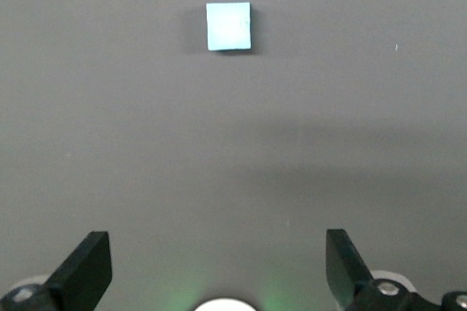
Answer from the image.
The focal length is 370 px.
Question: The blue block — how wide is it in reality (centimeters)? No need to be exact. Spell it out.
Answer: six centimetres

